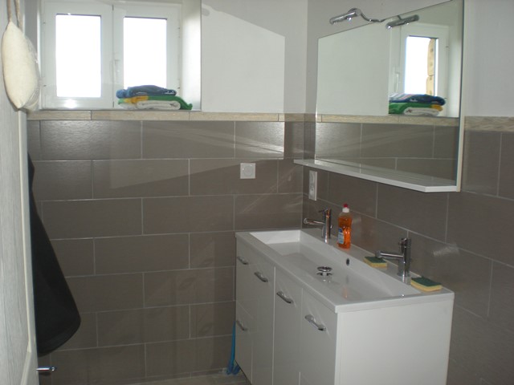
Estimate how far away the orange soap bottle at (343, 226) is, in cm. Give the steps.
Opposite edges: (345, 203), (344, 249)
Actual size ≈ 21.1 cm
Size in pixels = √((345 − 344)² + (249 − 203)²) = 46 px
Focal length ≈ 560 px
Depth = focal length × actual size ÷ size in pixels = 560 × 21.1 ÷ 46 = 256.9 cm
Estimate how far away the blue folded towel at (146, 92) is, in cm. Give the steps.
Opposite edges: (115, 93), (174, 90)
Actual size ≈ 31.2 cm
Size in pixels = √((174 − 115)² + (93 − 90)²) = 59 px
Depth = focal length × actual size ÷ size in pixels = 560 × 31.2 ÷ 59 = 296.1 cm
